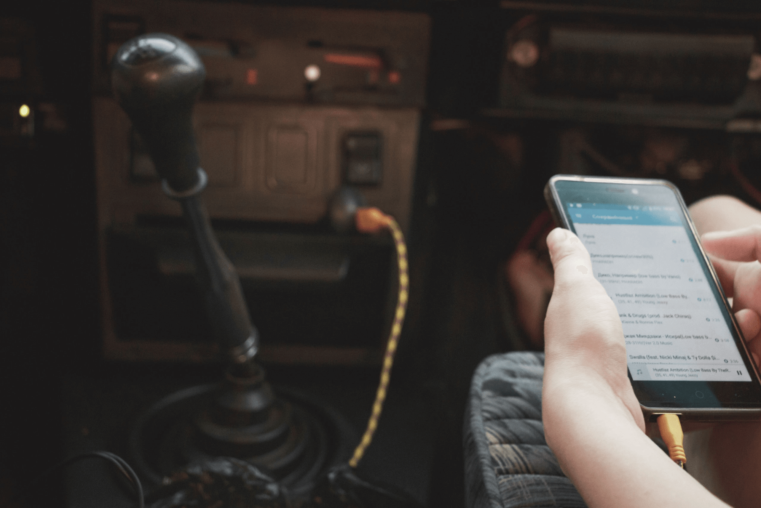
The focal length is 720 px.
The z-distance from the camera to the charging cable plugged into phone located at (673, 437) is 14.0 inches.
The z-distance from the camera to the black gear shift knob located at (161, 102) is 17.7 inches.
The z-distance from the camera to the surface at (63, 75) is 26.1 inches.
The z-distance from the camera to the surface at (589, 9) is 24.5 inches.
